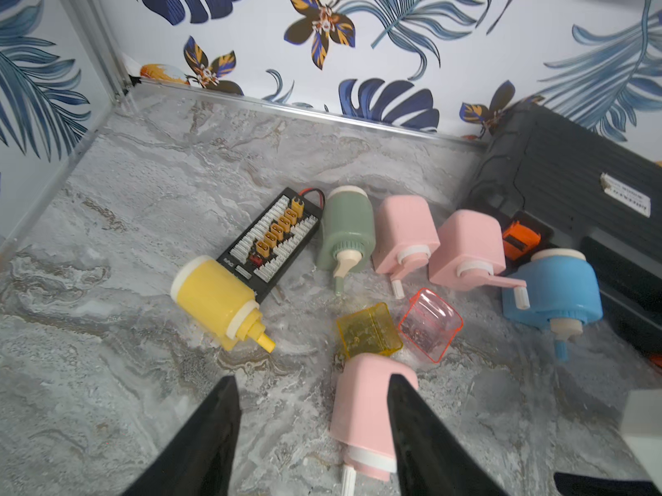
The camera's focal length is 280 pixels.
Of the pink plastic pencil sharpener at [366, 412] and the grey marble counter at [95, 343], the more distant from the viewpoint is the grey marble counter.
Of the spot at [145, 97] and the spot at [415, 314], the one nearer the lens is the spot at [415, 314].
From the lens, the spot at [13, 206] is about 33.0 centimetres away.
By my estimate, the spot at [118, 209] is 33.5 centimetres from the camera.
Checking the spot at [191, 156] against the spot at [264, 357], the one with less depth is the spot at [264, 357].
